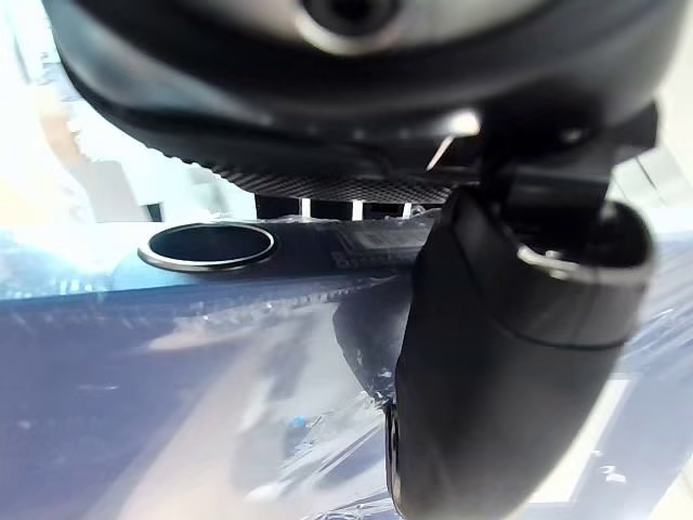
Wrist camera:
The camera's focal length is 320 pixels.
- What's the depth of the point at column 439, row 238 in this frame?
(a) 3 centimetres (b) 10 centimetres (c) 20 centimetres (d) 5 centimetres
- d
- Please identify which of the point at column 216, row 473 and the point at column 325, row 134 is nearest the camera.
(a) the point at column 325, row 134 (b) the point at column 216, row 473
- a
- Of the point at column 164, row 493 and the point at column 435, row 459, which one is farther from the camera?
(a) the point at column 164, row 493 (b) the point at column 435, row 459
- a
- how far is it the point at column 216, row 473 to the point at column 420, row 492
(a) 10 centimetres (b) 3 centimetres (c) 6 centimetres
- c
